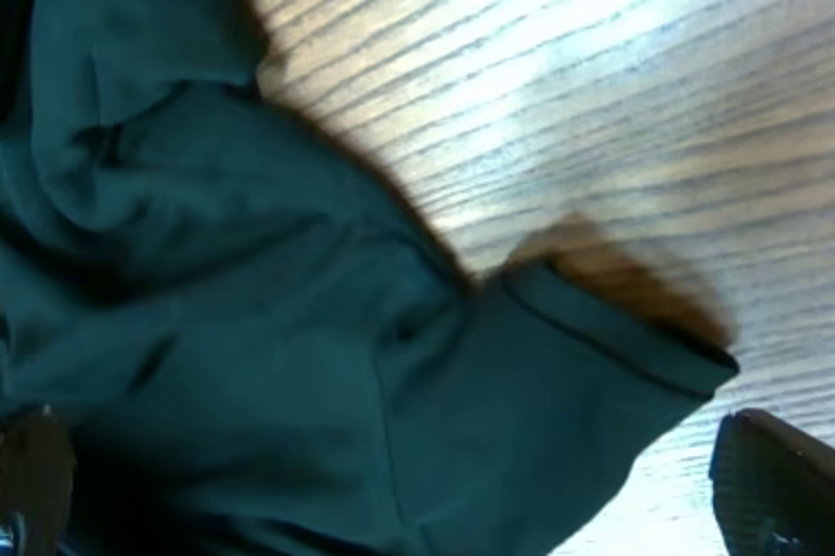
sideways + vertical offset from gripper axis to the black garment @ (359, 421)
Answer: Left: 0.013 m; down: 0.132 m.
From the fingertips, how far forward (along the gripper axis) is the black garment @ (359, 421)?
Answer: 0.147 m.
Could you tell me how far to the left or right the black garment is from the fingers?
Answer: Left: 0.013 m.
